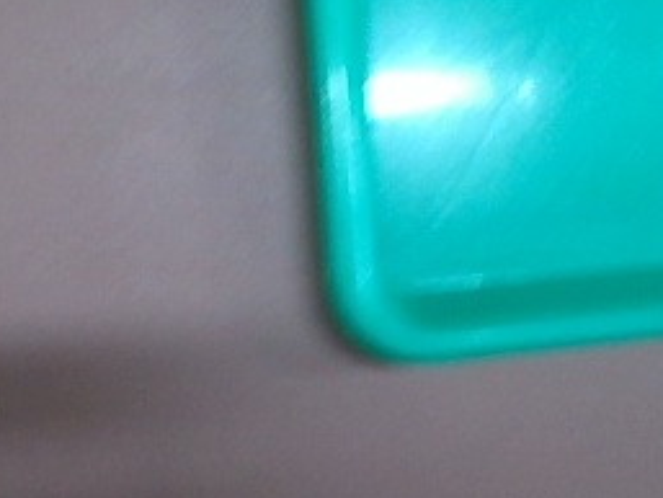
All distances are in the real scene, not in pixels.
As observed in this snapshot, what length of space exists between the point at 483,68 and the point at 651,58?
0.06 m

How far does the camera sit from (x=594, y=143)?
1.109 ft

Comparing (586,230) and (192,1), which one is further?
(586,230)

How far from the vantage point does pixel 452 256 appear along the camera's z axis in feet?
1.08

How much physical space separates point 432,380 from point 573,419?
50 millimetres

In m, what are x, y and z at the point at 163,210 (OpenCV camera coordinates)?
(-0.053, -0.012, 0.312)

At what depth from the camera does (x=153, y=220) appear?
1.023 ft

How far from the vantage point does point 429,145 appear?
0.33 metres

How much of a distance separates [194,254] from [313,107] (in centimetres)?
5.8

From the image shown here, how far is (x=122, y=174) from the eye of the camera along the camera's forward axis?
1.017 ft

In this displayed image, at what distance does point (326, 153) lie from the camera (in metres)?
0.30

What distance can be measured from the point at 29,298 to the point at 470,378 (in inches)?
5.69

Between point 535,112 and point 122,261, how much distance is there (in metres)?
0.14

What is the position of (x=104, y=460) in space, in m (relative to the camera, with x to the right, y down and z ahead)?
(-0.073, 0.068, 0.310)

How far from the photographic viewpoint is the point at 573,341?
1.034 feet

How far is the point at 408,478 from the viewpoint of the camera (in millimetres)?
329

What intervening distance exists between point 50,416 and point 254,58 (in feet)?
0.42

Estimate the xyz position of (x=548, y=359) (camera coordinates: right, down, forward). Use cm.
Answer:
(7.0, 3.7, 33.7)

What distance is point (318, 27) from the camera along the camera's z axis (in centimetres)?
30.0

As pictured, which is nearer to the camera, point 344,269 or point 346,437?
point 344,269
